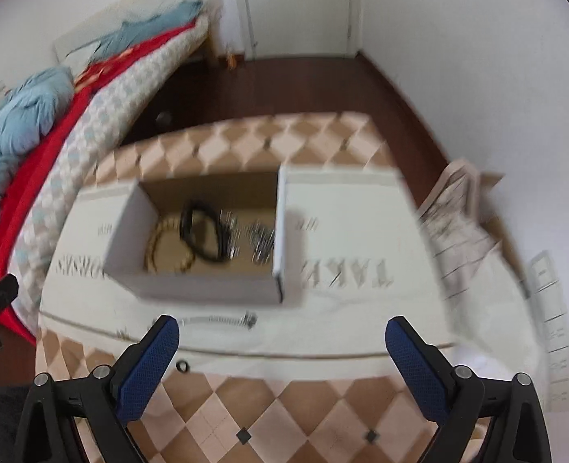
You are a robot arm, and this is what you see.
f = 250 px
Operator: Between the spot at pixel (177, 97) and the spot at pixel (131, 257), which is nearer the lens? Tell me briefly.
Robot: The closer one is the spot at pixel (131, 257).
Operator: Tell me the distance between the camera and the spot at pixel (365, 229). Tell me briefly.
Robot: Close to 11.3 inches.
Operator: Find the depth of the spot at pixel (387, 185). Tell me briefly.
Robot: Estimated at 12.7 inches.
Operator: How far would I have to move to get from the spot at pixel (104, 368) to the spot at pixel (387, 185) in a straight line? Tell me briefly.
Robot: It comes to 13.8 inches.
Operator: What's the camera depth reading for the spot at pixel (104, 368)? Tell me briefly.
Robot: 2.3 inches or so.
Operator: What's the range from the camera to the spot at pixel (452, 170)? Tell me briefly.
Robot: Maybe 19.8 inches.
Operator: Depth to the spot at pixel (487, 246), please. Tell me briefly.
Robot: Looks like 21.1 inches.
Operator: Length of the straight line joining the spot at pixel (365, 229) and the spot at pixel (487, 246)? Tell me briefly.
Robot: It comes to 21.3 inches.
